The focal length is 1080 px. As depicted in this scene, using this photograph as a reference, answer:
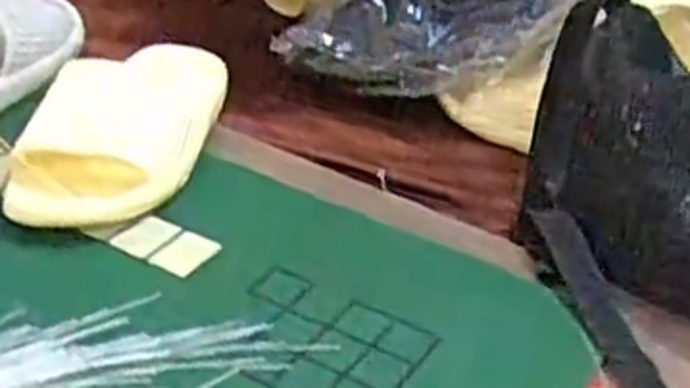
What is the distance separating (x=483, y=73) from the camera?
82.9 cm

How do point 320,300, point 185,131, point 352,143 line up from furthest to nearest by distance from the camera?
point 352,143, point 185,131, point 320,300

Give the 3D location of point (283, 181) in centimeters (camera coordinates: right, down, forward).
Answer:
(-4.2, -0.9, 75.2)

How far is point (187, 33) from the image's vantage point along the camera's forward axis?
1.024 m

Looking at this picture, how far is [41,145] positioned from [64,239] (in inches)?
2.55

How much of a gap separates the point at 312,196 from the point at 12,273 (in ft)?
0.642

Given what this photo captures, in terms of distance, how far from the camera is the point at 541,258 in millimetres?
665

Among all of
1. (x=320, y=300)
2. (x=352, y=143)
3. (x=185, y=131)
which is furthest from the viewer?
(x=352, y=143)

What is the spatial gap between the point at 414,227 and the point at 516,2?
0.792 ft

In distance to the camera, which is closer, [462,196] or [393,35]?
[462,196]

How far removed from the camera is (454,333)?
61.5cm

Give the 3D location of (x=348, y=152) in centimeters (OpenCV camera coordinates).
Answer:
(0.3, -3.1, 79.8)

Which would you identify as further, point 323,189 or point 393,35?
point 393,35

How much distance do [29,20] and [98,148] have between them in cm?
19.9

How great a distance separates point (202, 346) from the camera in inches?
23.50

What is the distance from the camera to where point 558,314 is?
634 mm

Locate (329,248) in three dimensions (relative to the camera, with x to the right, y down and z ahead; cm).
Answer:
(-0.9, 3.4, 67.6)

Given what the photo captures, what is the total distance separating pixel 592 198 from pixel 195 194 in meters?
0.256

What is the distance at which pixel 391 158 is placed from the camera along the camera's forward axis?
31.99 inches

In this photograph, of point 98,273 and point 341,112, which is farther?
point 341,112

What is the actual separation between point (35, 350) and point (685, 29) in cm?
51.0

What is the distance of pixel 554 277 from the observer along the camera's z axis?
0.657 meters

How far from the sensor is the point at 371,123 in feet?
2.824
